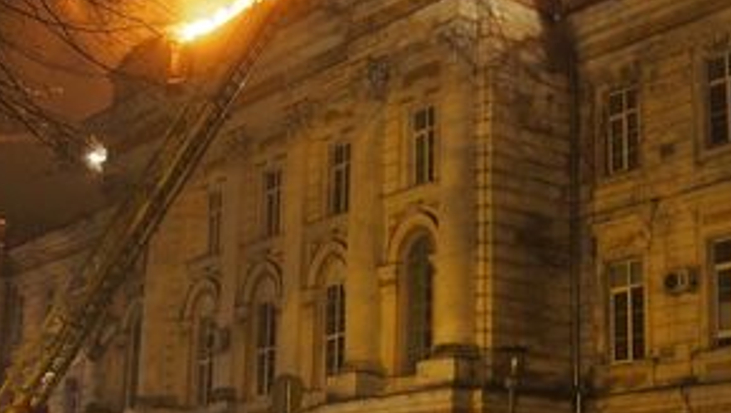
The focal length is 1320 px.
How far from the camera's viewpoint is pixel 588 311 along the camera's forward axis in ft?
95.6

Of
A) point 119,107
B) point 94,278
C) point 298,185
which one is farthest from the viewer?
point 119,107

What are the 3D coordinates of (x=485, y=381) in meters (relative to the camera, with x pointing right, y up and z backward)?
(2.53, -3.68, -27.91)

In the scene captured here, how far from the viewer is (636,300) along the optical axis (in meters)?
28.2

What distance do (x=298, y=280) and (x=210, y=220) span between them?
23.1ft

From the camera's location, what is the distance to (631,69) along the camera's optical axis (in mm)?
28930

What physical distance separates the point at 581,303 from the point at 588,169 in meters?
3.05

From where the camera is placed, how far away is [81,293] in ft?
78.2

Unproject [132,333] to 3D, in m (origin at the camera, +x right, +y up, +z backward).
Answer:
(-7.84, -4.28, -45.19)

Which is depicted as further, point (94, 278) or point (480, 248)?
point (480, 248)

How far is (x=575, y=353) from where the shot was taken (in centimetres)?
2922

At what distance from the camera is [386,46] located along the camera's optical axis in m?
32.2

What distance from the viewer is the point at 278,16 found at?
28.4 metres

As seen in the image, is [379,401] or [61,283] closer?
[379,401]

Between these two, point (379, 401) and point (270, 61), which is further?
point (270, 61)

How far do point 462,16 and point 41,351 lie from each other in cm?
1203

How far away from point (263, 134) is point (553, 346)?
12.5 meters

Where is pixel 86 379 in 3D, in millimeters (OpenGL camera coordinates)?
(-9680, -5999, -46792)

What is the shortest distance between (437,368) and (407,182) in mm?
5247

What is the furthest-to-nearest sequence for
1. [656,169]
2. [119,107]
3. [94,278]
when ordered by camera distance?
[119,107] > [656,169] > [94,278]

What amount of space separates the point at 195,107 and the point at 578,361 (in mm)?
10427

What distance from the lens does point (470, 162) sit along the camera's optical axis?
29.2 m

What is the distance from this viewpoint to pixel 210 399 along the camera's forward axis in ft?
128
